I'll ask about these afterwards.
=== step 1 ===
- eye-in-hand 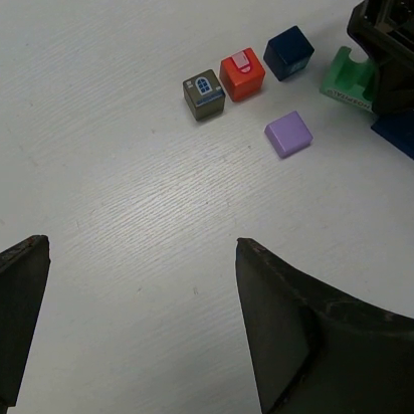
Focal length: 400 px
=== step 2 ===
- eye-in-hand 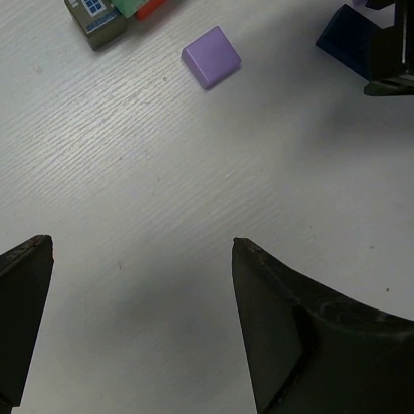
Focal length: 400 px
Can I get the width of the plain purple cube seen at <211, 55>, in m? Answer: 0.033 m
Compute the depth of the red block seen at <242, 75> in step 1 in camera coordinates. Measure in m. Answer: 0.344 m
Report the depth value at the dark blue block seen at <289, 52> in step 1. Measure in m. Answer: 0.343 m
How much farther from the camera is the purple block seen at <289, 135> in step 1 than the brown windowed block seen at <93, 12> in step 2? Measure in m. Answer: 0.092 m
